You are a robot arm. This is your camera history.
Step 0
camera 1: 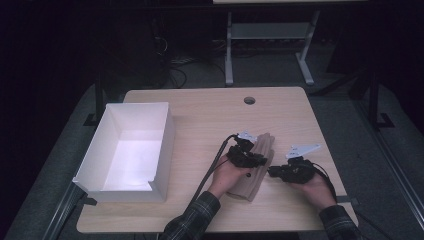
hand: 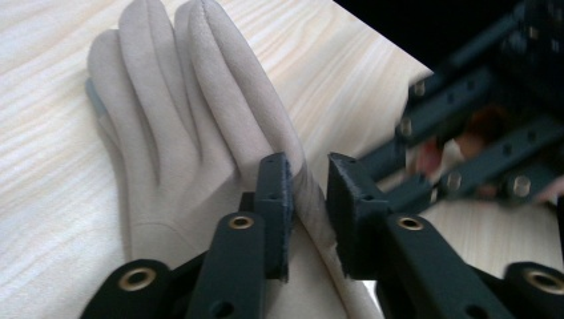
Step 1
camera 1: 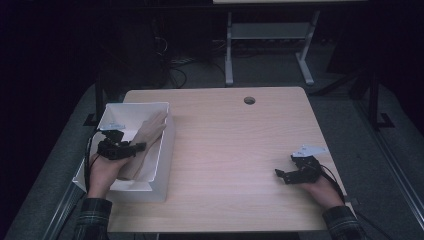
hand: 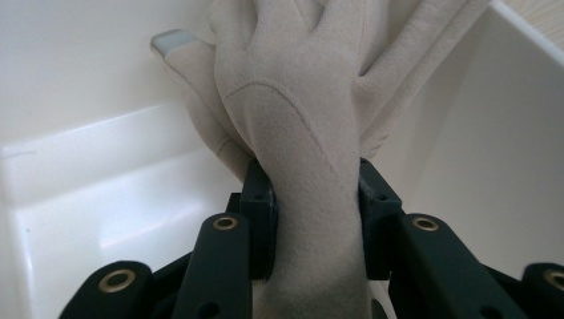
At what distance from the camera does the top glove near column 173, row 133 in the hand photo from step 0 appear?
12.9 centimetres
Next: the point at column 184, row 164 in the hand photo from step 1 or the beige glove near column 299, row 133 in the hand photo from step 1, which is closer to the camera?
the beige glove near column 299, row 133 in the hand photo from step 1
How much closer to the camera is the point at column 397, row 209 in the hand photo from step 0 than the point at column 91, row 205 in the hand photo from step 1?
6.5 centimetres
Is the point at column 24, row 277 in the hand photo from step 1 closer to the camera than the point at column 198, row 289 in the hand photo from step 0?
no
